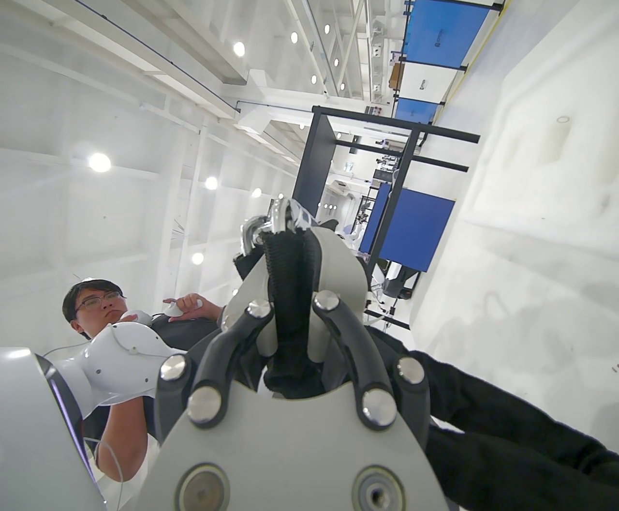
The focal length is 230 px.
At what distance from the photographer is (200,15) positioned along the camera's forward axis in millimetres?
2900

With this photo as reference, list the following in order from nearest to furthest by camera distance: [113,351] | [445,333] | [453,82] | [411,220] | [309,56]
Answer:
[113,351]
[445,333]
[411,220]
[453,82]
[309,56]

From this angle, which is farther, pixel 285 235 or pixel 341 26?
pixel 341 26

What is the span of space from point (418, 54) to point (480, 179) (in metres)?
3.788

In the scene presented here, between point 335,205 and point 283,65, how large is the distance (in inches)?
114.97

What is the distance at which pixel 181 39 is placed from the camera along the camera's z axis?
293.9 cm

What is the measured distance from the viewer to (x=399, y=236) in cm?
152.2

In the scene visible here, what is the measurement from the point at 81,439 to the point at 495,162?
0.667 metres

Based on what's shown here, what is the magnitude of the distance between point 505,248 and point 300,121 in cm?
427.9

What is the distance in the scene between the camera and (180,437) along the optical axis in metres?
0.051

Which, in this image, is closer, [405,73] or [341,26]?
[405,73]

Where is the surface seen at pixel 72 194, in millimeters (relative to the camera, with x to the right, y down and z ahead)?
(-2762, -545, 2492)

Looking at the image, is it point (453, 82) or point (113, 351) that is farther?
point (453, 82)

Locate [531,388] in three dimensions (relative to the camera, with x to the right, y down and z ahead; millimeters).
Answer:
(197, 131, 188)

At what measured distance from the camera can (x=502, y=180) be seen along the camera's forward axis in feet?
0.982

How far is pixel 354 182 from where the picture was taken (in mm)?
4707

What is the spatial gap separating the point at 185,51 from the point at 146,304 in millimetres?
3877

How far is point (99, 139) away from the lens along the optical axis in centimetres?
260.9

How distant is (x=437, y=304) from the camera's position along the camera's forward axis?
467 millimetres

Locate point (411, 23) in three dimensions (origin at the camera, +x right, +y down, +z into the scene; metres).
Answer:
(1.194, -2.585, 2.589)

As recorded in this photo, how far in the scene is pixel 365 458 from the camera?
0.047m

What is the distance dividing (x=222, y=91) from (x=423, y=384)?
5.108 m

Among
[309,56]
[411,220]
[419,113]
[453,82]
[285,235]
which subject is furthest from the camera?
[309,56]
